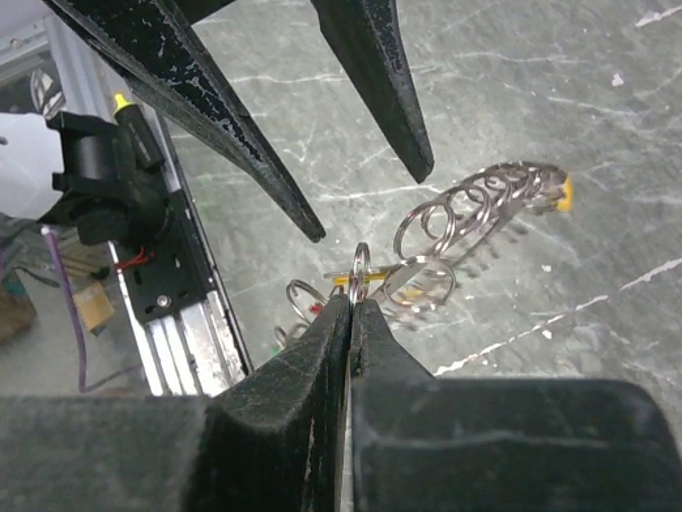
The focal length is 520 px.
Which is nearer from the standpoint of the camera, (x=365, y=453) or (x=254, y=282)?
(x=365, y=453)

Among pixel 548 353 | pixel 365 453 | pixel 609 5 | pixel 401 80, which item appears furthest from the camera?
pixel 609 5

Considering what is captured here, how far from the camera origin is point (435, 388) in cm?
4.6

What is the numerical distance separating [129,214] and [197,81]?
1.131ft

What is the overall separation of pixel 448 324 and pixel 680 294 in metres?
0.20

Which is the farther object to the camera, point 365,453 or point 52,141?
point 52,141

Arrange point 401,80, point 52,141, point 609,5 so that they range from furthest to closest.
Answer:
point 609,5
point 52,141
point 401,80

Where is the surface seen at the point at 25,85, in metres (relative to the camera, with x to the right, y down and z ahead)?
(-0.365, -0.198, 0.610)

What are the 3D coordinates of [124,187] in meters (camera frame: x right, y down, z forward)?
(-0.169, -0.054, 0.412)

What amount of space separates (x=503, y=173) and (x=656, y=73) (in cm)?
18.5

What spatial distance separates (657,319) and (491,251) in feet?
0.51

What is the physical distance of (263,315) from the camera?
19.36 inches

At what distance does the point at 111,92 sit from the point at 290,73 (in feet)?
0.65

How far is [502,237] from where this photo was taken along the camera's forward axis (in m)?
0.47

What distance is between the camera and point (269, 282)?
49.8 centimetres

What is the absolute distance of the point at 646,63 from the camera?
48.1cm

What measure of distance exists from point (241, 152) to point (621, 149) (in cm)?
45.4

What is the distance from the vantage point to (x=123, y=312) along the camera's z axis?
0.59m

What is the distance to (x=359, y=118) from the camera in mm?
519

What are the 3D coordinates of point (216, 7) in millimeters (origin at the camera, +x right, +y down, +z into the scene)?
(-39, -77, 160)

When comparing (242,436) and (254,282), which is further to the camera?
(254,282)

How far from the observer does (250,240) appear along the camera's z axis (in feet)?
1.68

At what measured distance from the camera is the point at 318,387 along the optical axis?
8.7cm
